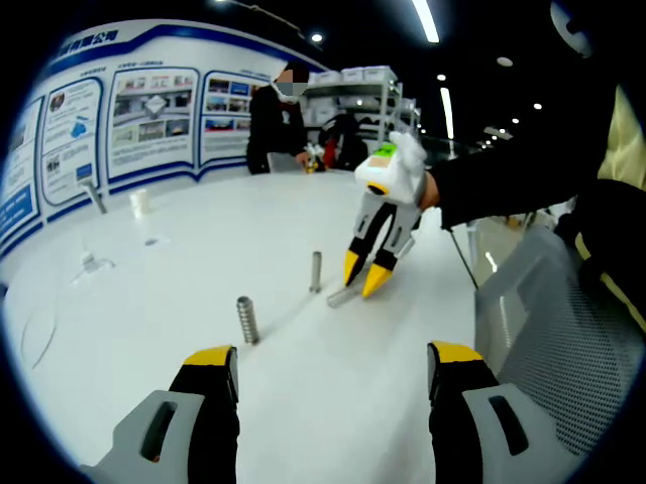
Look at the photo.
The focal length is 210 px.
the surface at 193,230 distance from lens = 17.0 inches
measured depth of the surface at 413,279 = 13.0 inches
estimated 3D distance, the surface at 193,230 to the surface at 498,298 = 24.8 inches
